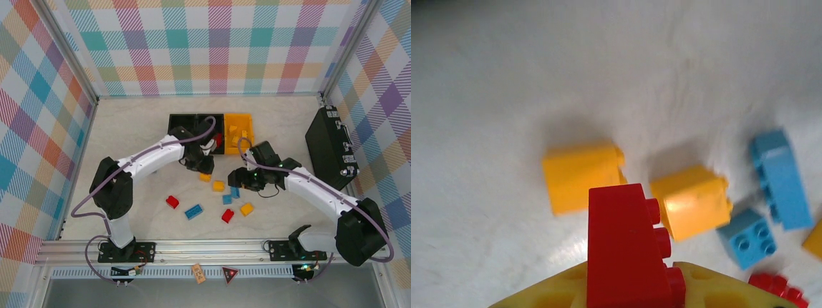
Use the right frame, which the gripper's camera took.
The glossy red lego at (626,250) has a depth from the camera of 0.074 meters.
Based on the photo, the length of the long blue brick at (780,179) is estimated at 0.069 meters.
